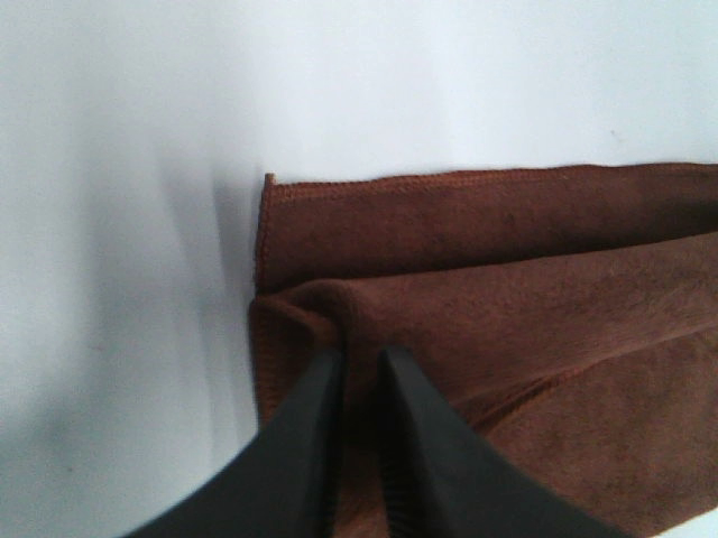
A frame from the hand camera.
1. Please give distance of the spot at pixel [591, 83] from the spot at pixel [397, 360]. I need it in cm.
I get 18.3 cm.
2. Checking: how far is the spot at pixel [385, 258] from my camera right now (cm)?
Estimated at 18.3 cm.
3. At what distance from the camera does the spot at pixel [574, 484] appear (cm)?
Approximately 20.7 cm.
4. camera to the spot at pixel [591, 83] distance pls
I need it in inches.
Looks like 9.4 in.
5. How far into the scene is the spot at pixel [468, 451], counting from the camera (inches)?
It's roughly 3.1 in from the lens.
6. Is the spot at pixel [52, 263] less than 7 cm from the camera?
no
